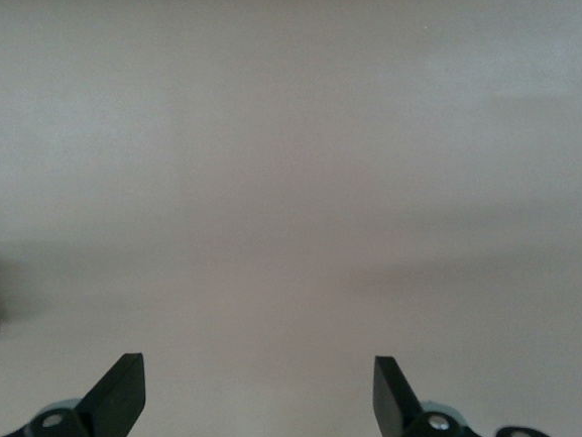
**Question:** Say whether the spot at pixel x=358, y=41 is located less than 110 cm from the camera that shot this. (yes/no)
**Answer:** yes

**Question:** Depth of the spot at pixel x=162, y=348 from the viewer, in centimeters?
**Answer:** about 59.4 cm

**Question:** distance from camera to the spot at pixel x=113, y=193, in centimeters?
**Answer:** about 55.1 cm

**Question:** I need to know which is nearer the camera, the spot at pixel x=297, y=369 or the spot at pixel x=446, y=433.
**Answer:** the spot at pixel x=446, y=433

